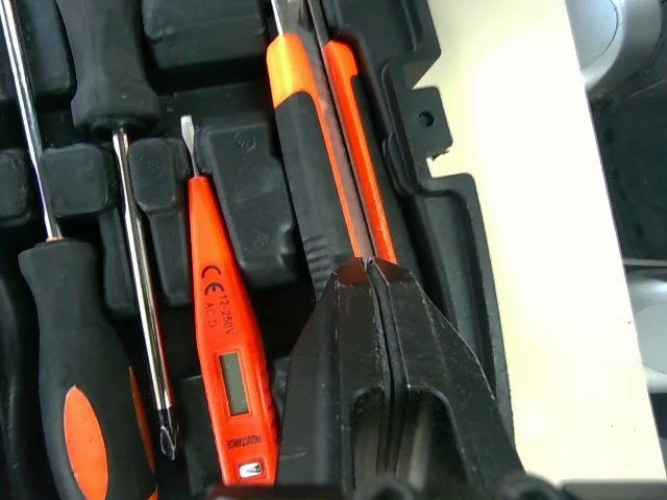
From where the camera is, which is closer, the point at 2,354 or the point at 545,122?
the point at 2,354

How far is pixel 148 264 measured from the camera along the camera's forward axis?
110 mm

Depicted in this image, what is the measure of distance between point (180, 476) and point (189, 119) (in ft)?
0.327

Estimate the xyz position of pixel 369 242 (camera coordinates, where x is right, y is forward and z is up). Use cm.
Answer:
(1.0, 11.7, 0.3)

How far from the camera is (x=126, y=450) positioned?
0.099m

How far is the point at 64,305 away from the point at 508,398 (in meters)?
0.119

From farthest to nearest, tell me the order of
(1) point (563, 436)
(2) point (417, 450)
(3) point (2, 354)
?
(1) point (563, 436) > (3) point (2, 354) > (2) point (417, 450)

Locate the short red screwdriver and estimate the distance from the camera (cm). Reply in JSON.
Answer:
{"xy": [224, 344], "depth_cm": 10.3}

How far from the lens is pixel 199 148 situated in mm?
112

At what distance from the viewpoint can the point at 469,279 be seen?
0.381ft

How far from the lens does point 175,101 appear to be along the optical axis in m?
0.124

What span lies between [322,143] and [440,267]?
0.047m

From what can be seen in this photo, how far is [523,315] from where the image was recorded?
0.139 metres

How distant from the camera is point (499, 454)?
0.176 ft

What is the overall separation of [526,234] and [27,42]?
0.162 metres

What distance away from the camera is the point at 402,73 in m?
0.117

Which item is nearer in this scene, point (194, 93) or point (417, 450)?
point (417, 450)

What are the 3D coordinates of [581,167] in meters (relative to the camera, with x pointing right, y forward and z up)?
(0.088, 0.145, 0.030)
